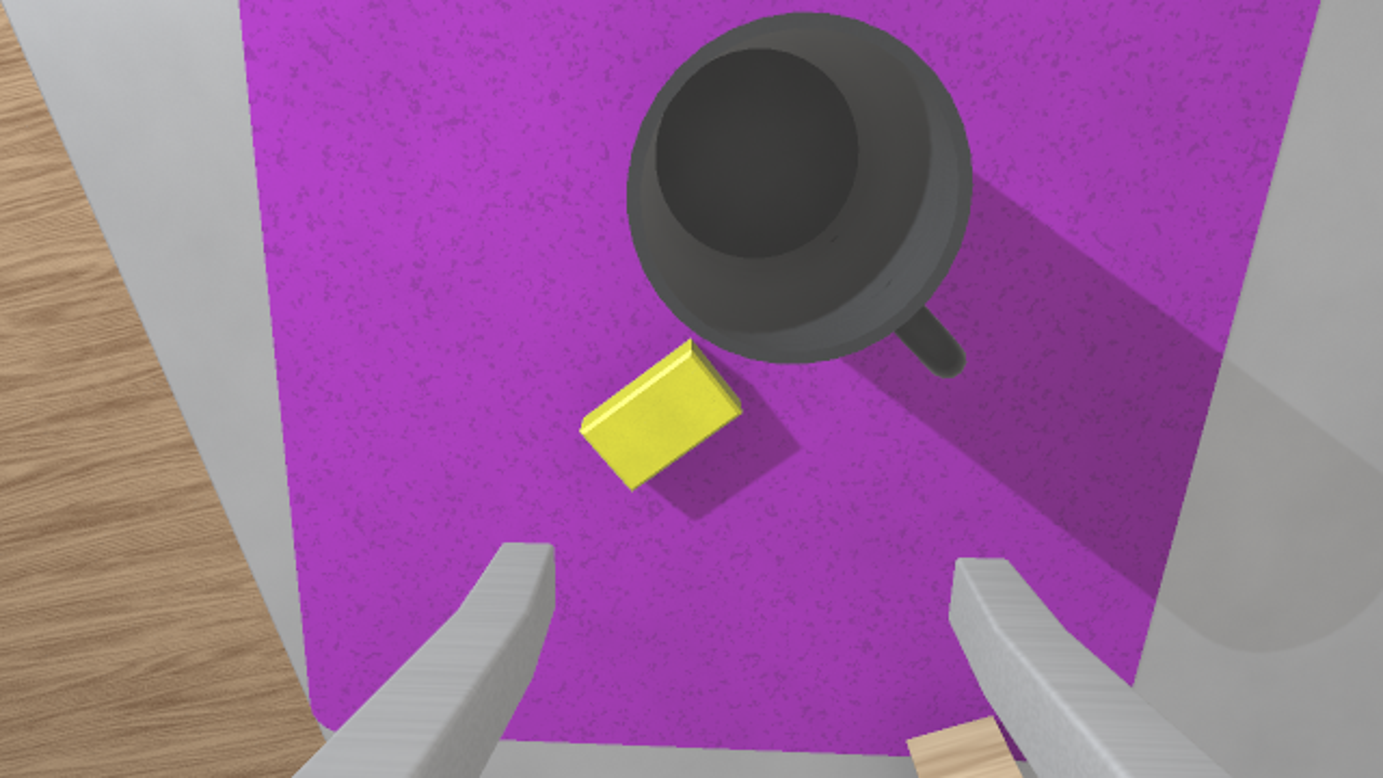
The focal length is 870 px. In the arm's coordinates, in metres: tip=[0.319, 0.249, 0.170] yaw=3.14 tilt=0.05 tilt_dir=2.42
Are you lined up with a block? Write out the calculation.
Block: at (662, 416)
Going straight down, the gripper lands at: (717, 333)
Error right in the image ≈ -0.019 m
Error up in the image ≈ -0.026 m
Image right, in the arm's axes = (cos(yaw), sin(yaw)) = (cos(3.14), sin(3.14)) = (-1.000, 0.002)
Image up, in the arm's axes = (-sin(yaw), cos(yaw)) = (-0.002, -1.000)
Move = error right × image right + error up × image up = -0.019 × (-1.000, 0.002) + (-0.026) × (-0.002, -1.000) = (0.019, 0.026) m
New position = tip + move = (0.319, 0.249) + (0.019, 0.026) = (0.338, 0.275) m
Distance to move = √(0.019² + 0.026²) = 0.032 m
Lined up (within 0.02 m)? 0.032 ≥ 0.02, so no
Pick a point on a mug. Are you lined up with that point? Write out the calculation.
Mug: at (802, 193)
Going straight down, the gripper lands at: (717, 333)
Error right in the image ≈ 0.027 m
Error up in the image ≈ 0.050 m
Image right, in the arm's axes = (cos(yaw), sin(yaw)) = (cos(3.14), sin(3.14)) = (-1.000, 0.002)
Image up, in the arm's axes = (-sin(yaw), cos(yaw)) = (-0.002, -1.000)
Move = error right × image right + error up × image up = 0.027 × (-1.000, 0.002) + 0.050 × (-0.002, -1.000) = (-0.027, -0.050) m
New position = tip + move = (0.319, 0.249) + (-0.027, -0.050) = (0.292, 0.199) m
Distance to move = √((-0.027)² + (-0.050)²) = 0.057 m
Lined up (within 0.02 m)? 0.057 ≥ 0.02, so no
